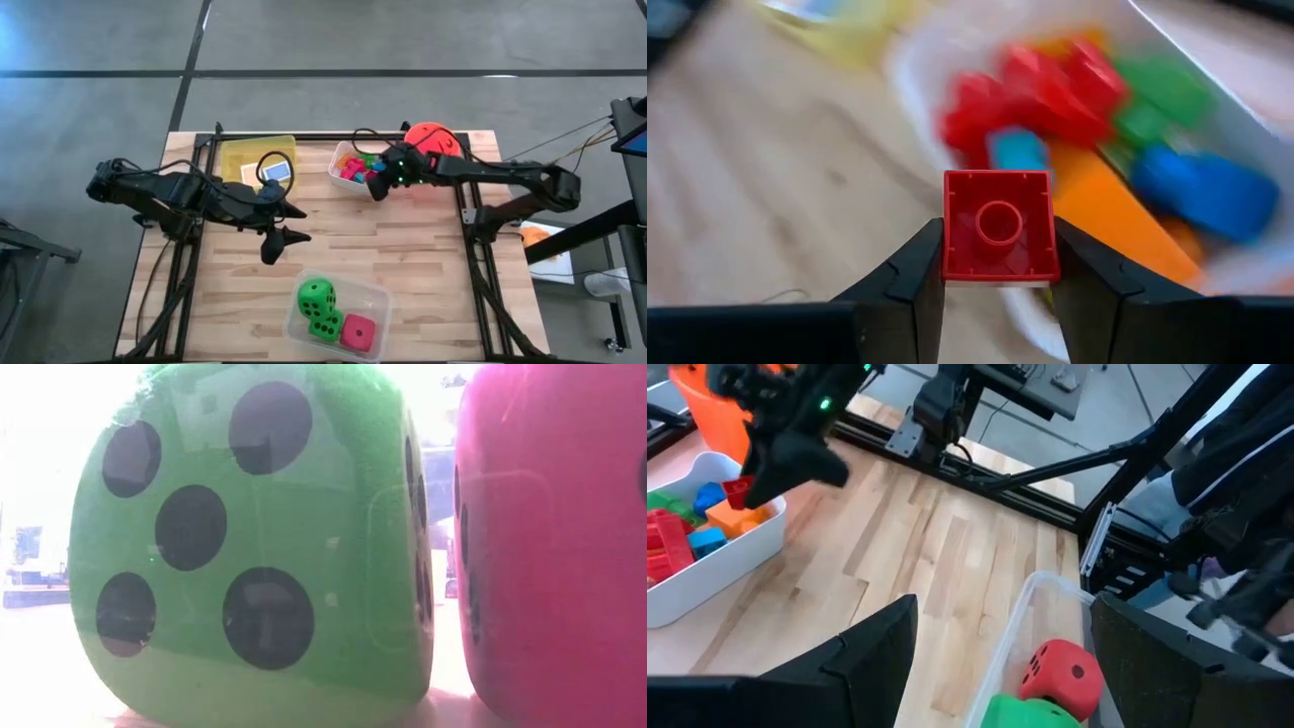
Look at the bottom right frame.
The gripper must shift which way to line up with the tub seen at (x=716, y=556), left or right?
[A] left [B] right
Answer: [A] left
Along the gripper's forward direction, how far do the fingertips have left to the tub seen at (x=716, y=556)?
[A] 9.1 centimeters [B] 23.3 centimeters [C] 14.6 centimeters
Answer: [B] 23.3 centimeters
